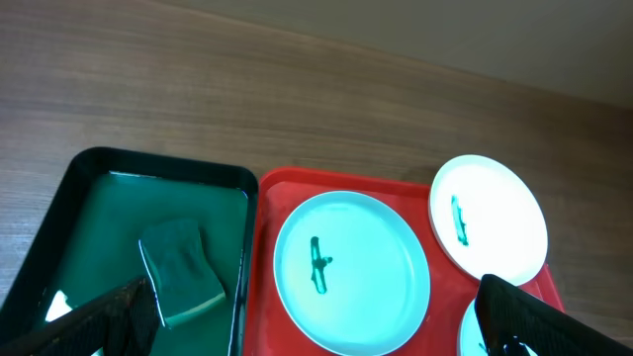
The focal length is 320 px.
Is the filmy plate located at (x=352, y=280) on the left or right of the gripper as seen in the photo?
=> right
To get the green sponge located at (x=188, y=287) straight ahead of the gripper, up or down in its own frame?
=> down
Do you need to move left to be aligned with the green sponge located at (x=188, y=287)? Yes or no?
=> Yes.
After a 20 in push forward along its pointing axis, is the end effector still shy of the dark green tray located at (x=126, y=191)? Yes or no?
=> No.
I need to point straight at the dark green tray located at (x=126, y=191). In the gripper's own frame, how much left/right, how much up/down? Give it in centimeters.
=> left 20.6, down 9.1
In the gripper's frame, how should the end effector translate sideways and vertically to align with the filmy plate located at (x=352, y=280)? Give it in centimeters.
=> right 4.0, down 19.2
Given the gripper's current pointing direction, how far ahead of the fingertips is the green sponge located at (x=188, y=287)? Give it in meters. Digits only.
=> 0.153
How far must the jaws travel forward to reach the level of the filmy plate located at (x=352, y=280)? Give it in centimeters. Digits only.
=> 20.6
